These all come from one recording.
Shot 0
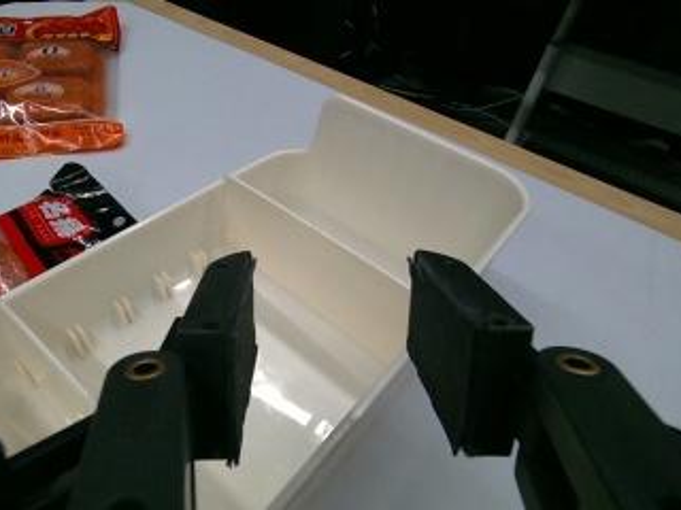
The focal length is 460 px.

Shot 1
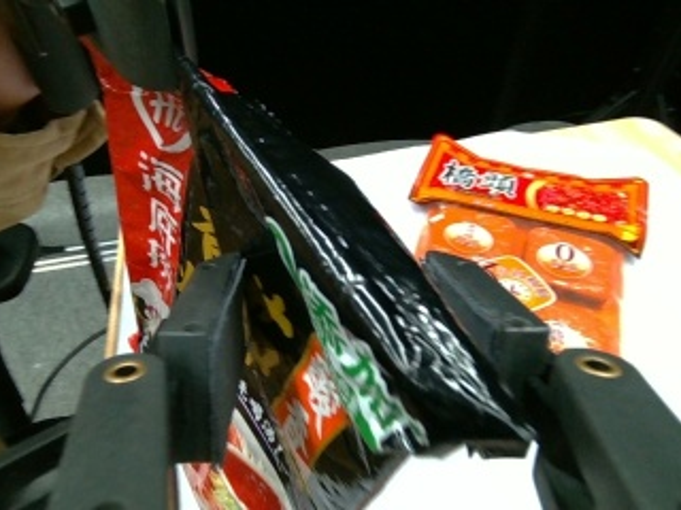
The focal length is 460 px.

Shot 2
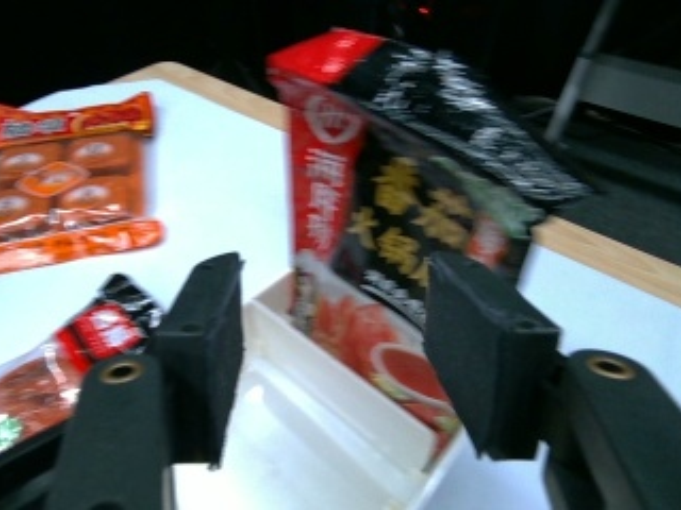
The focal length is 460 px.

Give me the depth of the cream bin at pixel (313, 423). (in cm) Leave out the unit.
27.9
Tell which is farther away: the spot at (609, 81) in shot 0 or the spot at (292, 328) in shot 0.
spot at (609, 81) in shot 0
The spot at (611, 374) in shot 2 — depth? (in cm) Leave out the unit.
6.8
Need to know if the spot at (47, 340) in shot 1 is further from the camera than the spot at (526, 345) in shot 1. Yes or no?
yes
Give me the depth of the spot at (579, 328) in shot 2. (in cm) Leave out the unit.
35.3
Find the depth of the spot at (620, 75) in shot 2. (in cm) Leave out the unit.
148.0
